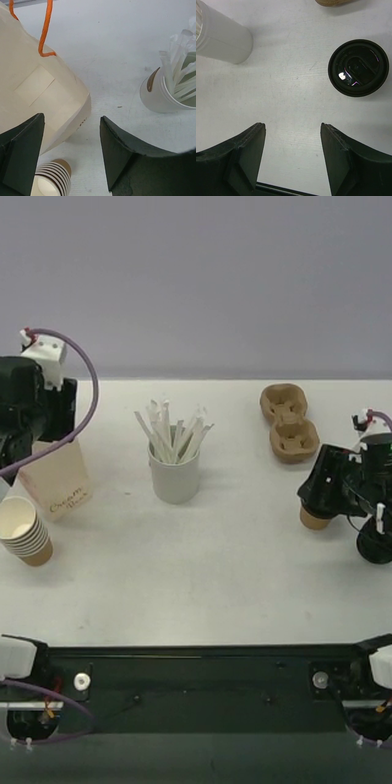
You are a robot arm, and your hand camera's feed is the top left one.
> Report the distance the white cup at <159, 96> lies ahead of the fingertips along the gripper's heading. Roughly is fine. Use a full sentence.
Moving straight along its axis, the tool tip reaches the level of the white cup at <159, 96> after 0.13 m.
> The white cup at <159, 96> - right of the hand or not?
Yes
